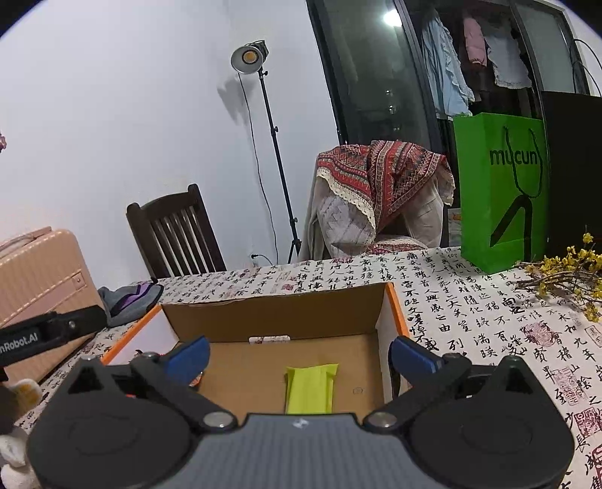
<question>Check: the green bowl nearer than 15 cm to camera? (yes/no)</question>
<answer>I don't see the green bowl anywhere in the frame.</answer>
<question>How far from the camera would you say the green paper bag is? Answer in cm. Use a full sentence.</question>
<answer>The green paper bag sits 35.0 cm from the camera.</answer>
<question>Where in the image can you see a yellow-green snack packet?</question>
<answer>column 310, row 387</answer>
